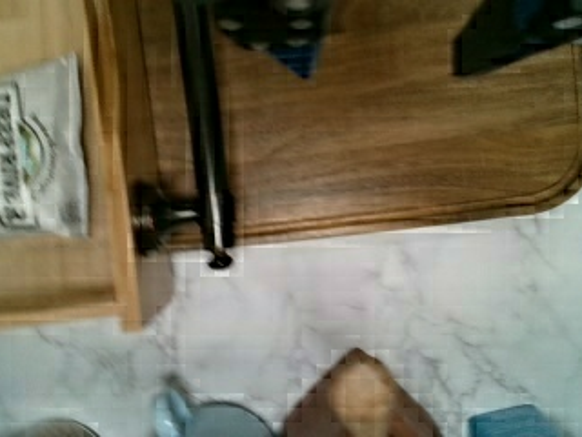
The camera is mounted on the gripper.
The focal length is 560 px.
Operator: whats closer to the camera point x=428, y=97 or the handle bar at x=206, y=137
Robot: The handle bar at x=206, y=137.
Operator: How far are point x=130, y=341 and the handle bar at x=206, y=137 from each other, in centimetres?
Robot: 19.2 cm.
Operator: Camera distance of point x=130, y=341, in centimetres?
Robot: 44.7 cm.
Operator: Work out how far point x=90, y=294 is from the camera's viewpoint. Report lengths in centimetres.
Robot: 40.8 cm.
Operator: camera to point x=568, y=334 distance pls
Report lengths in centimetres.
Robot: 44.1 cm.
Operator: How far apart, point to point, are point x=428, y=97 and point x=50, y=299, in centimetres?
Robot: 31.3 cm.
